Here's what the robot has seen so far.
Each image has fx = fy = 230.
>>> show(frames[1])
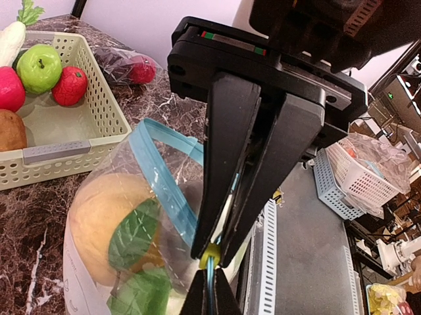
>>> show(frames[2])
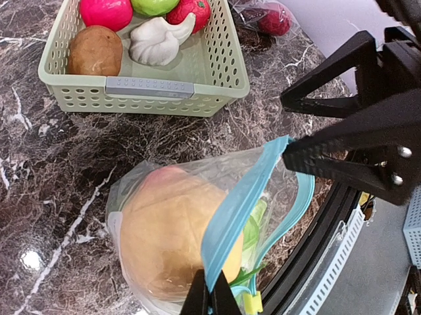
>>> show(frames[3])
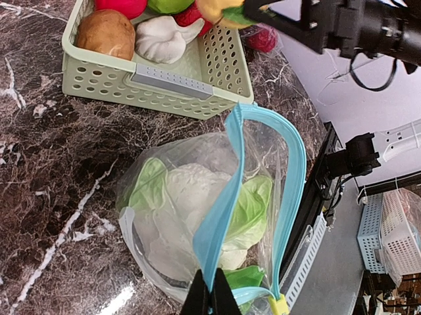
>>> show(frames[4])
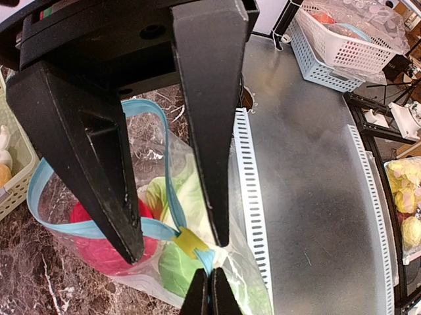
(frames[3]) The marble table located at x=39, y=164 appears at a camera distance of 172 mm.
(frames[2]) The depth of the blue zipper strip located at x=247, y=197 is 91 mm.
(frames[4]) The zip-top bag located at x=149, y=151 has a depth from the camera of 383 mm.
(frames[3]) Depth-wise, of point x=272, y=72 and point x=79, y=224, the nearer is point x=79, y=224.
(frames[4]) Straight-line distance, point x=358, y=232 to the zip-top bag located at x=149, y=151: 480 mm.
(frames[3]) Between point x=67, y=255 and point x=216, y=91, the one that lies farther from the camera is point x=216, y=91.
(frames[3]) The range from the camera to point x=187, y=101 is 249 mm.
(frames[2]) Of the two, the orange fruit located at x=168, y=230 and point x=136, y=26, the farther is point x=136, y=26.
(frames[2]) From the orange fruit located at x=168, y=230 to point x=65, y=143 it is 192 mm.
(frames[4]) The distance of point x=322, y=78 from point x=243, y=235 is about 506 mm.
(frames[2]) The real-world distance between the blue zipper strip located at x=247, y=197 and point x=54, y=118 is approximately 239 mm.
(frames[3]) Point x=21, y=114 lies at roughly 168 mm from the camera.
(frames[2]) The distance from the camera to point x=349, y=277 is 326 mm.
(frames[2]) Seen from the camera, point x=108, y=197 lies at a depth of 224 mm.
